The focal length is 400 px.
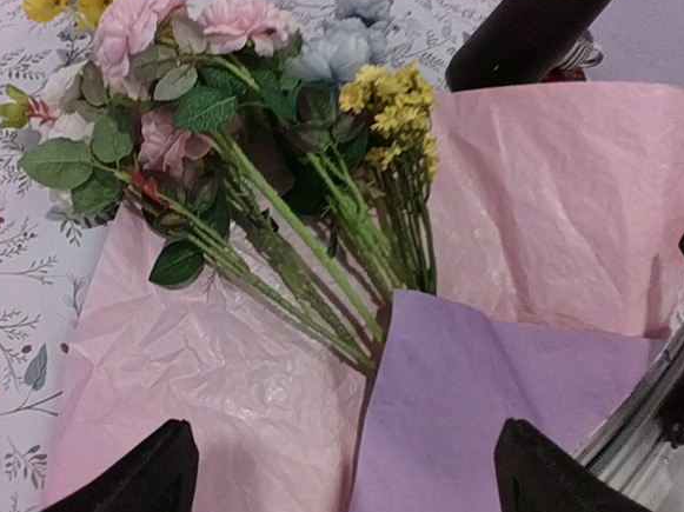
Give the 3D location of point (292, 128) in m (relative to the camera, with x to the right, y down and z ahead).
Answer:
(-0.031, -0.079, 0.239)

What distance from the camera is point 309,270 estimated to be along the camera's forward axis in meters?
0.296

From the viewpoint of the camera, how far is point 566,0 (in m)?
0.269

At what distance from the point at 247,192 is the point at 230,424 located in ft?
0.523

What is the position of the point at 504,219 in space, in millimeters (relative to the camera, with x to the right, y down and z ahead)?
(154, -34, 358)

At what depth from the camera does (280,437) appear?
9.88 inches

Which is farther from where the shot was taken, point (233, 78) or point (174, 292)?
point (174, 292)

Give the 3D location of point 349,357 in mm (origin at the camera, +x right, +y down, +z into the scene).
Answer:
(5, 73, 284)

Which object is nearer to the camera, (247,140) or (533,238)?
(247,140)

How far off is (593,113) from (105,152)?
38.9 centimetres

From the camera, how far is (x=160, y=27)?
0.651 ft

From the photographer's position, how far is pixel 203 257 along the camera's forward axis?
0.269m

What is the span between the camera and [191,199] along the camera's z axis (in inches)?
9.99

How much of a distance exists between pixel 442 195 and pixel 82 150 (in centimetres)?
29.8

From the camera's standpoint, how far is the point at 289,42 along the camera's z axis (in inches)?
10.17

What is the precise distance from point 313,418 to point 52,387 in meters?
0.183

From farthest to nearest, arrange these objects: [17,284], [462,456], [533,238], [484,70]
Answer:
[484,70] > [533,238] > [462,456] > [17,284]

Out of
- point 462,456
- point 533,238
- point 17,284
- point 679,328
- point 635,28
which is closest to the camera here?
point 17,284

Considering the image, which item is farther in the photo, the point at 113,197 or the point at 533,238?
the point at 533,238

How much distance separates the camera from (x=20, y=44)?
275mm

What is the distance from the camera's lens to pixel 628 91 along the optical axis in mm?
266

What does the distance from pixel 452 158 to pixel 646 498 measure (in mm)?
473

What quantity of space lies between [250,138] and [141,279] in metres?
0.137
